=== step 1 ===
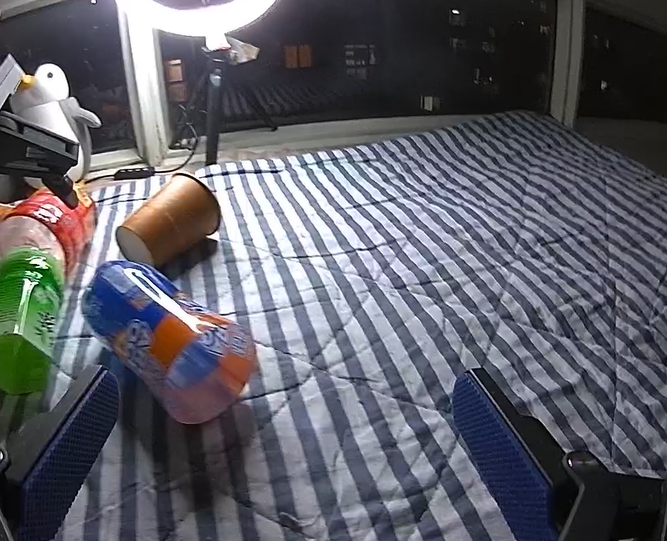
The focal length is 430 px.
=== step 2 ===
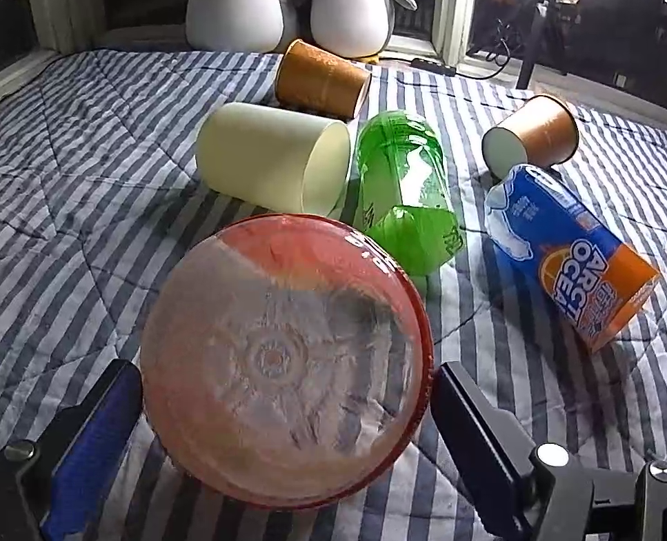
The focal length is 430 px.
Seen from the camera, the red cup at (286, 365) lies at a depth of 10.1 cm.
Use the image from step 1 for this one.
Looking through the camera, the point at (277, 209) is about 47.7 cm away.
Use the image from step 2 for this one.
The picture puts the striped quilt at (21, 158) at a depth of 35.4 cm.
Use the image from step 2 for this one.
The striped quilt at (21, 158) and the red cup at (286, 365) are 43.2 cm apart.
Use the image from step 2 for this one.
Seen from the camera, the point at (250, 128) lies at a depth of 27.4 cm.
